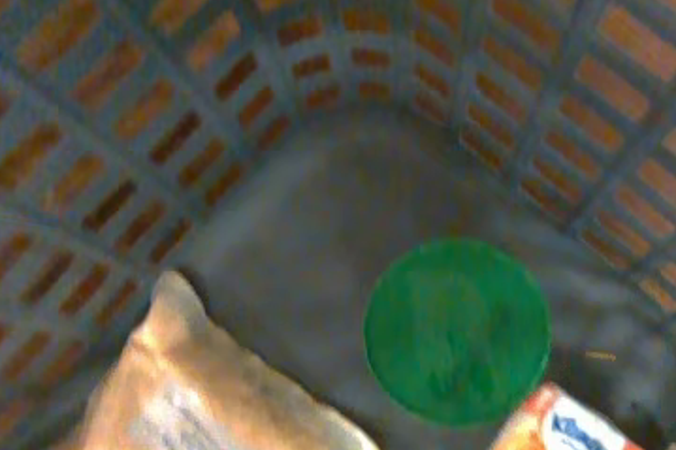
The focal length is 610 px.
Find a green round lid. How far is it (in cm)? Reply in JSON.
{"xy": [460, 311], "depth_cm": 21.2}
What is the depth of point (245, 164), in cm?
28.6
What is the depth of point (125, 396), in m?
0.275
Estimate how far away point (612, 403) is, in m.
0.288
